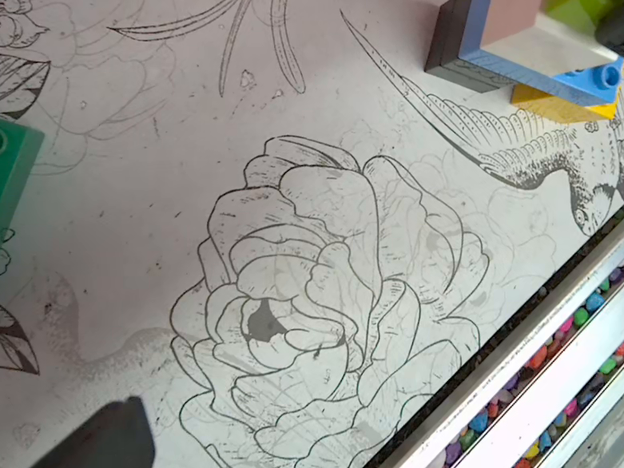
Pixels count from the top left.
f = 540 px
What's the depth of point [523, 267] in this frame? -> Roughly 9.9 inches
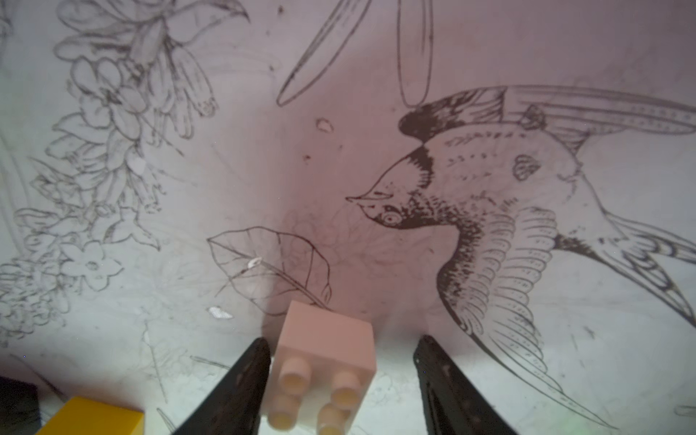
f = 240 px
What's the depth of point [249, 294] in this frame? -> Roughly 3.6 inches
